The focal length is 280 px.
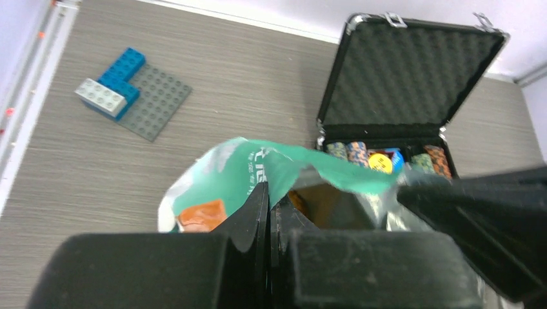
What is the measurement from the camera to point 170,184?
1.527 ft

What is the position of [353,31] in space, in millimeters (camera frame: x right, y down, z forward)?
(117, -181, 403)

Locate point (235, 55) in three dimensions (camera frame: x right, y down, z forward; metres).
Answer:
(-0.080, -0.208, 0.581)

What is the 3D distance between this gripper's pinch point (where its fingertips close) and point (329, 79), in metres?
0.361

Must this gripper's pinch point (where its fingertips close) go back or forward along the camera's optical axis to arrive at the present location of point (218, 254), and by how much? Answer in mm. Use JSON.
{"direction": "back", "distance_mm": 115}

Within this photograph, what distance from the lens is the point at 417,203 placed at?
17.5 cm

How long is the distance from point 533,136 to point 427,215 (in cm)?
80.9

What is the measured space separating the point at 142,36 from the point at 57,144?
25.5 cm

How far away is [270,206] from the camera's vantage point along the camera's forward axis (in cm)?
10.9

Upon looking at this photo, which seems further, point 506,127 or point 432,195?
point 506,127

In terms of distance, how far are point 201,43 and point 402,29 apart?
0.377 m

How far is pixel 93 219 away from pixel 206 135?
222 millimetres

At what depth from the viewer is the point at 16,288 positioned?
14.70 inches

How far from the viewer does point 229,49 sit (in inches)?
22.93

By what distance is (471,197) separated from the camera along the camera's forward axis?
0.148 metres

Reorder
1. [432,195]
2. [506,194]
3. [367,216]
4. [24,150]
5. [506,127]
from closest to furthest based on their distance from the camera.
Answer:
[506,194], [432,195], [367,216], [24,150], [506,127]

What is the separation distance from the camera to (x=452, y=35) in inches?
17.61

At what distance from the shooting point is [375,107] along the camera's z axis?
1.733 ft

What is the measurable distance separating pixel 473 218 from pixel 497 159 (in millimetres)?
669

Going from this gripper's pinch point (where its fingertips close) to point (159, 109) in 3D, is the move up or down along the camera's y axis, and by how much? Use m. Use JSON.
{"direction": "up", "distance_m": 0.099}

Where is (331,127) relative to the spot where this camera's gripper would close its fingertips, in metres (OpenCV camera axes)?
(0.112, -0.072, 0.378)

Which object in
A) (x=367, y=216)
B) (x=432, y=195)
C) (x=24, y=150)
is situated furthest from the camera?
(x=24, y=150)

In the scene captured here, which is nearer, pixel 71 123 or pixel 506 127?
pixel 71 123

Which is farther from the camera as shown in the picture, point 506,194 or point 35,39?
point 35,39

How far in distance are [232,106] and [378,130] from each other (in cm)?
29.3

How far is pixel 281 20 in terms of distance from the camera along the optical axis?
2.073 ft

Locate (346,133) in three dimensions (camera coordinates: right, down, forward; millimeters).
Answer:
(139, -42, 534)
